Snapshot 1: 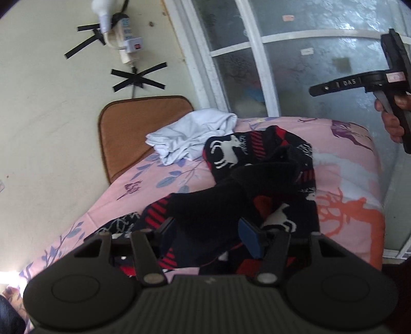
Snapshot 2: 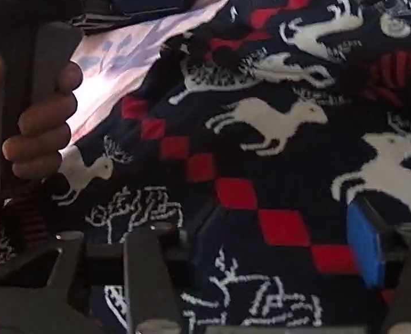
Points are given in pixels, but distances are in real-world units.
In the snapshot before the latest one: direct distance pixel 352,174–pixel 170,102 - 0.586m
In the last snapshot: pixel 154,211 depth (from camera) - 0.245m
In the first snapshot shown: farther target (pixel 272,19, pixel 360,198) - pixel 272,19
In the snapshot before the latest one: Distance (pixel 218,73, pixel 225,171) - 0.528m
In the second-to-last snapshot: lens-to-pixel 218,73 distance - 0.678m
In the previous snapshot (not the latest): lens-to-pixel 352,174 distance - 0.257m
